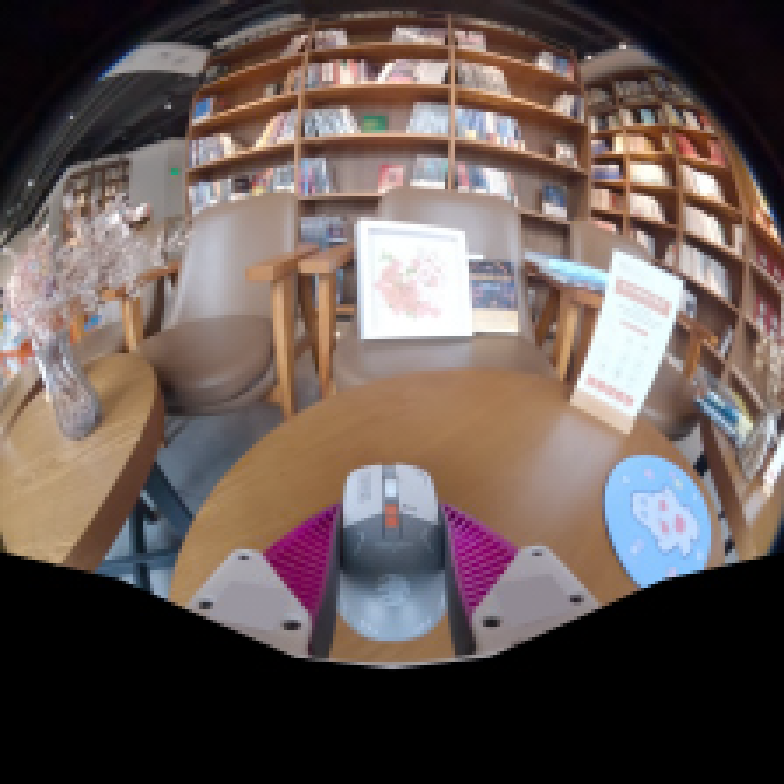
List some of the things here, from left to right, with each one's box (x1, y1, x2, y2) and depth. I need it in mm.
- brown leather chair: [140, 192, 315, 416], 710 mm
- brown leather chair: [332, 186, 556, 388], 793 mm
- white framed floral picture: [354, 220, 472, 340], 707 mm
- dark blue book: [469, 259, 518, 332], 777 mm
- dark blue book: [542, 182, 567, 217], 1415 mm
- white sign with wooden base: [570, 252, 682, 434], 297 mm

